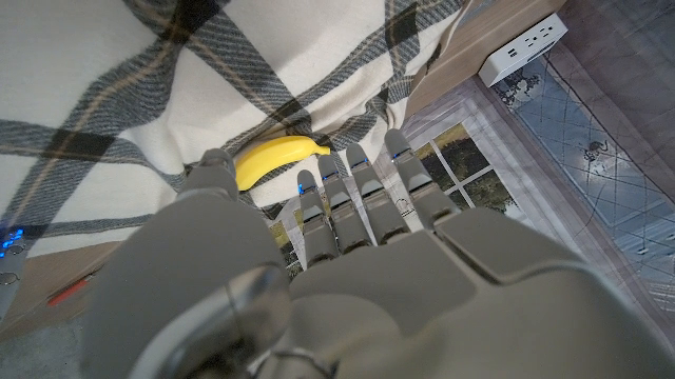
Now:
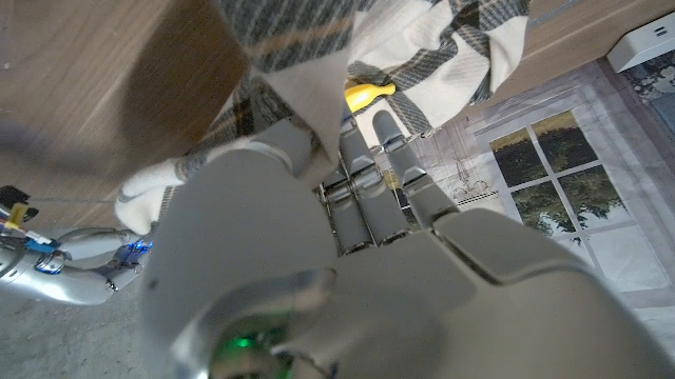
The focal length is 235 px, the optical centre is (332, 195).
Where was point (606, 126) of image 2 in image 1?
[490, 134]
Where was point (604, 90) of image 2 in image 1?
[482, 102]
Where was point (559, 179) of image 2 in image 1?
[464, 187]
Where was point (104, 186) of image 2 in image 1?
out of view
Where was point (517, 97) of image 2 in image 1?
[417, 114]
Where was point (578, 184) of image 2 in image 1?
[479, 189]
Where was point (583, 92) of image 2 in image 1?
[467, 105]
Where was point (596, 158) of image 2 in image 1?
[488, 164]
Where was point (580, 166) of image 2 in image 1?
[478, 173]
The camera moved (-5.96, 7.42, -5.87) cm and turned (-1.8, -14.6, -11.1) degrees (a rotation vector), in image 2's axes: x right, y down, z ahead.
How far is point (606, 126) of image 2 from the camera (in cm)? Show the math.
Same point in image 1: (490, 134)
Lens distortion: small
Without the rotation = (490, 134) rotated by (1.8, 14.6, 11.1) degrees = (613, 156)
Shift in y = 156 - 126 = 30 px
Pixels from centre = 156 - 195 = -39 px
Depth = (focal length * move down - pixels from centre * move ahead) / shift = (235 * 7.42 - (-39) * (-5.87)) / 30 = (1743.7 - 228.93) / 30 = 1514.77 / 30 = 50.5 cm
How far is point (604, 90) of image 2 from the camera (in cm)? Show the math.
Same point in image 1: (482, 102)
Lens distortion: small, but non-square pixels can throw off triangulation
Depth by eye ~ 51.4 cm
